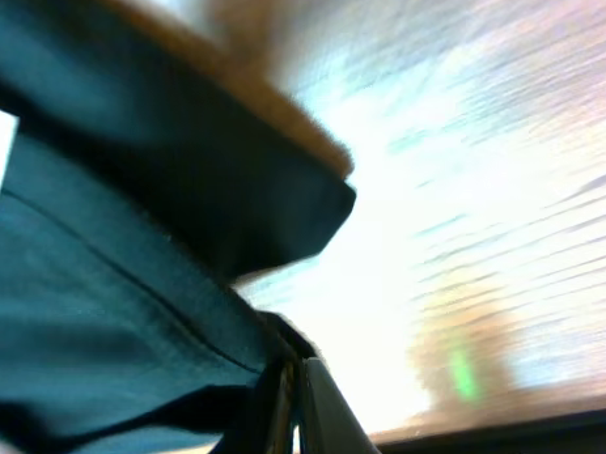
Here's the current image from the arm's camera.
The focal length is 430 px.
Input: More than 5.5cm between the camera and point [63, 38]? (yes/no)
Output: Yes.
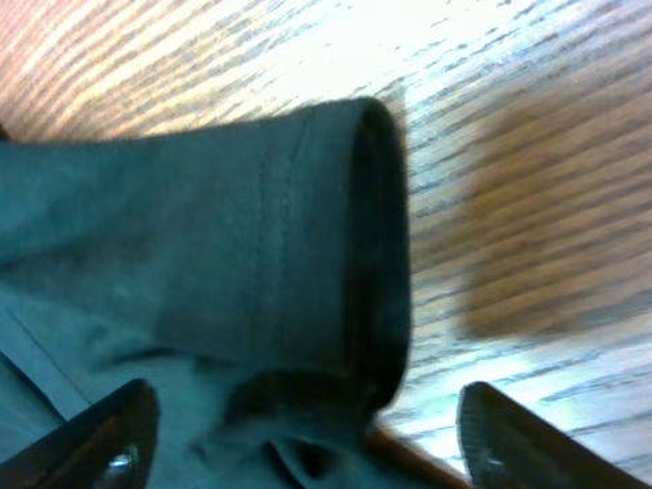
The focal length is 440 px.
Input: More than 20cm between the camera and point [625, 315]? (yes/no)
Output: No.
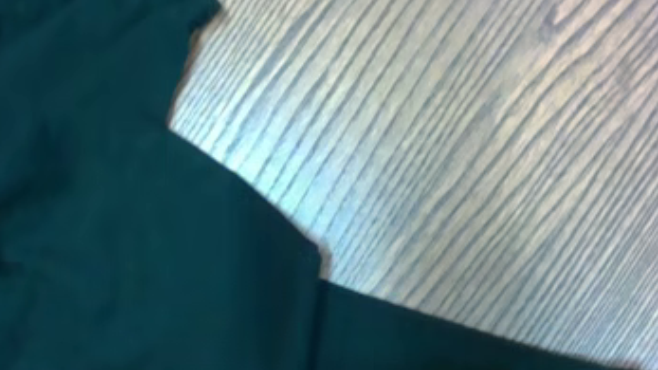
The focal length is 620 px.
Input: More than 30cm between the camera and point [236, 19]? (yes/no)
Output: Yes.
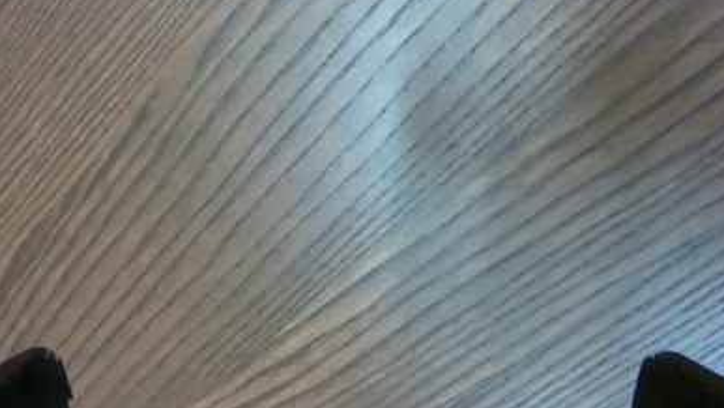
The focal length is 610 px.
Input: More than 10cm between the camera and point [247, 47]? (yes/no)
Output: Yes.
